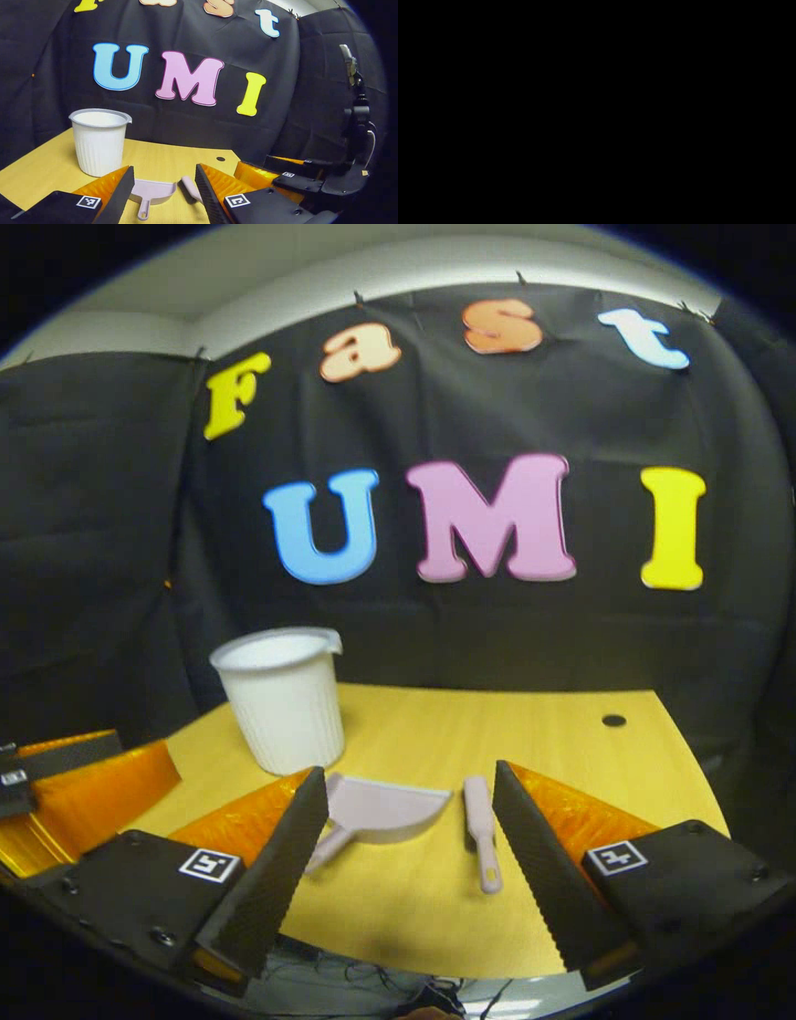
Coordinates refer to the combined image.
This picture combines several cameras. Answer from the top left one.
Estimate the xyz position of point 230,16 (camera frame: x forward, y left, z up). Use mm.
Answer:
(801, -252, 692)

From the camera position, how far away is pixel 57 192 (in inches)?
2.02

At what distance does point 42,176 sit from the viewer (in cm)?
26.5

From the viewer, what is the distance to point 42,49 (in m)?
0.448

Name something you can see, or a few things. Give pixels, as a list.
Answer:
- dustpan (153, 191)

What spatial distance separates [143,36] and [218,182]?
2.807 feet

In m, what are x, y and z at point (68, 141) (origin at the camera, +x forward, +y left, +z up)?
(0.559, 0.663, -0.187)

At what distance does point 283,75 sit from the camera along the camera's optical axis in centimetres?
98.7

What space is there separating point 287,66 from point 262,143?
0.677m

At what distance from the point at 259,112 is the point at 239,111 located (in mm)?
159

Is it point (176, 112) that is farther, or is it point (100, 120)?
point (176, 112)

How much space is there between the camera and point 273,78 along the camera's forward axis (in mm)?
965

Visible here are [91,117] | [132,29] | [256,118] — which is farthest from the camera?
[256,118]

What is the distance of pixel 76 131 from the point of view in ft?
1.179

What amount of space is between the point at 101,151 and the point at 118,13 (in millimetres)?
862

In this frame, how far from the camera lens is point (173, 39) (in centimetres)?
73.4

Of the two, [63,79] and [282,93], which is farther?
[282,93]

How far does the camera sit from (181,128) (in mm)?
859
